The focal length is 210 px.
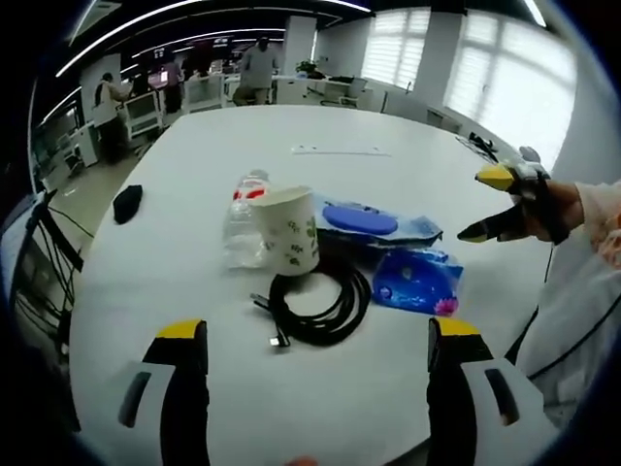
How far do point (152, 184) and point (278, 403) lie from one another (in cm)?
45.7

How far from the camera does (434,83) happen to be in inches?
80.50

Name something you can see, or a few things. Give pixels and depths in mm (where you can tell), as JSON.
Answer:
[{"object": "clear plastic bottle", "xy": [242, 219]}, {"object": "paper cup", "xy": [288, 230], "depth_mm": 189}, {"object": "blue lid", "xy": [375, 223], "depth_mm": 267}, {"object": "coiled black cable", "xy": [318, 301]}, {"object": "smaller blue packet", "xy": [417, 282], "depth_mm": 245}]

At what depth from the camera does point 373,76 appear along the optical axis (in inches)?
128.00

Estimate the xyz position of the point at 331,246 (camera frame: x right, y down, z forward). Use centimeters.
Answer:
(1.9, 1.9, 28.1)

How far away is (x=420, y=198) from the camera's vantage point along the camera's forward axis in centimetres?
40.9

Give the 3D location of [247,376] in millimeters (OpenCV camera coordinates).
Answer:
(-67, 139, 154)

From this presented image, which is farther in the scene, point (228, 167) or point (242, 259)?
point (228, 167)

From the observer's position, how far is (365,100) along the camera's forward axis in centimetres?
264.7

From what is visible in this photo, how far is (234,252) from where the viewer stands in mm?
230

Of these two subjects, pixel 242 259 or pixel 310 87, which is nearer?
pixel 242 259

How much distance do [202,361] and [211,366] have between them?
12.2cm

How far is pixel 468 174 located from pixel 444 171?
17.4 centimetres

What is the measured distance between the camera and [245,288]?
0.221 m

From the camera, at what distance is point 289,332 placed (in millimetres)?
189

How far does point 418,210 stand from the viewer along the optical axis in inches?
14.81

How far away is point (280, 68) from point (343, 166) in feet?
18.500

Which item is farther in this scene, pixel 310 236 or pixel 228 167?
pixel 228 167
